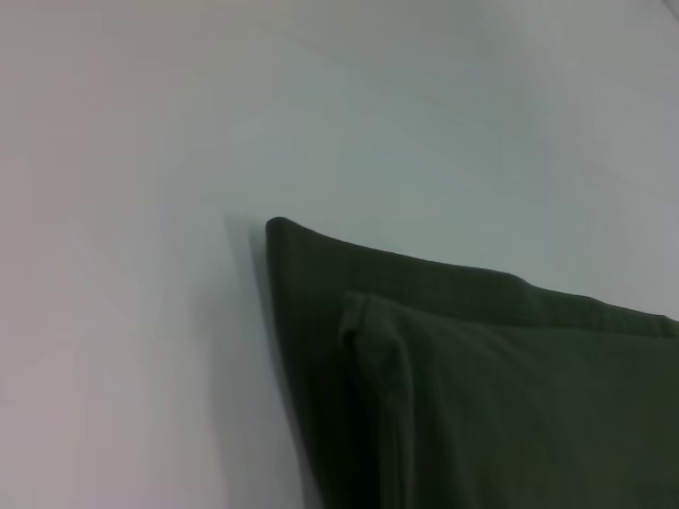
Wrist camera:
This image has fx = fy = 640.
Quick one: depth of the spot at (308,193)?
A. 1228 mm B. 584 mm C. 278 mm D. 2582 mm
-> C
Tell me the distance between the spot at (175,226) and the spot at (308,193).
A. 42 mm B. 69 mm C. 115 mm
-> B
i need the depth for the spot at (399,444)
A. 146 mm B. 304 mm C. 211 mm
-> C
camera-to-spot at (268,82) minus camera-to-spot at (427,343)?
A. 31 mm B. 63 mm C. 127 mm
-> B
